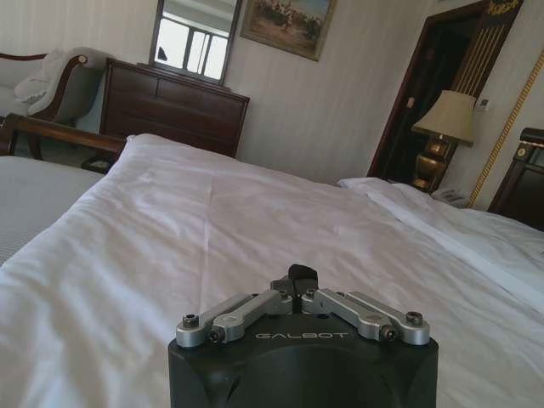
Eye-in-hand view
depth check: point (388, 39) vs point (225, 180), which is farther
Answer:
point (388, 39)
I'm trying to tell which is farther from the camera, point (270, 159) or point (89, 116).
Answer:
point (270, 159)
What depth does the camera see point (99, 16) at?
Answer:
2.87m
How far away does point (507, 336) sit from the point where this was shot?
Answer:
0.70m
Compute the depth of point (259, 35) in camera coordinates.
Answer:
3.12m
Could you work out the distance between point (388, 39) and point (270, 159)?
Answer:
1.68m
